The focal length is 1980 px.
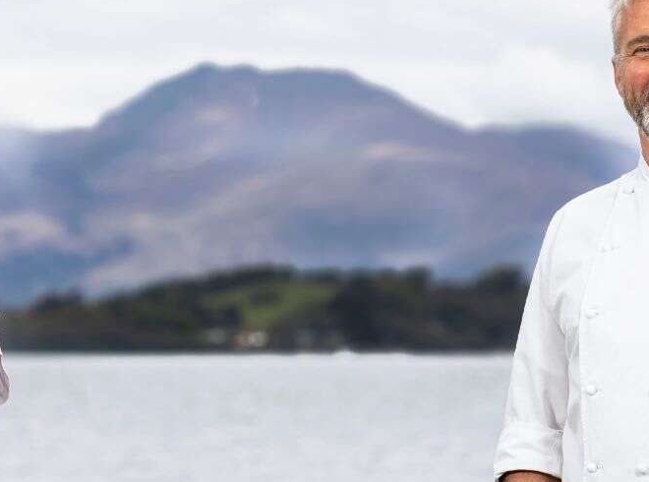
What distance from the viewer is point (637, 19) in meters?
3.85

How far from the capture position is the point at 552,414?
401 cm

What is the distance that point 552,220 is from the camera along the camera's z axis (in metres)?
4.10

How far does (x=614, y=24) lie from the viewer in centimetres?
392
